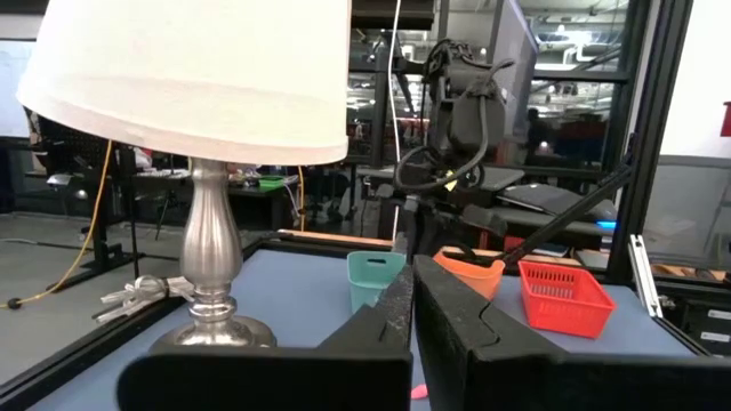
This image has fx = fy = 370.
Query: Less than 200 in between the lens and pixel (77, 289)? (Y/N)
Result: Y
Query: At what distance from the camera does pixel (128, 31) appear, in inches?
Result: 9 in
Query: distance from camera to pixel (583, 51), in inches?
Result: 135 in
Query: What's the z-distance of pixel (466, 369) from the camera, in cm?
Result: 6 cm
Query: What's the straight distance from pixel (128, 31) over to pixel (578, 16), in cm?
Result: 413 cm
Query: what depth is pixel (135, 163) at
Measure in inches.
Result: 86 in
